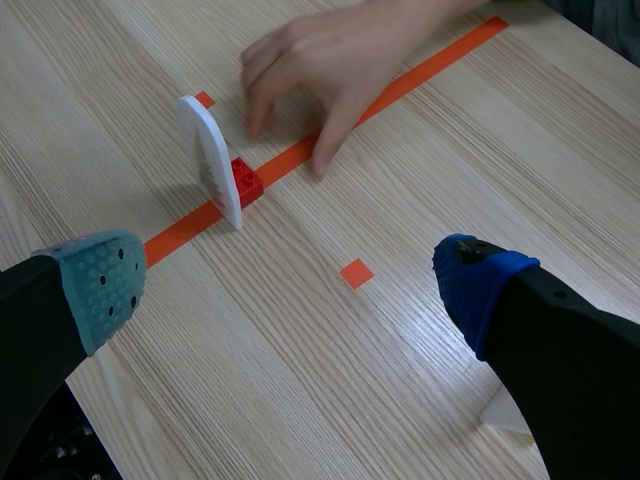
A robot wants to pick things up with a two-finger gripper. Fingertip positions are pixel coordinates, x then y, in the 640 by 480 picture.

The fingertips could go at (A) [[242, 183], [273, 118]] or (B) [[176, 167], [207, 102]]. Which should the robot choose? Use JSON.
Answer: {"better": "B", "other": "misses"}

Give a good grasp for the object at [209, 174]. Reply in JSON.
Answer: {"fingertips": [[186, 155], [230, 131]]}

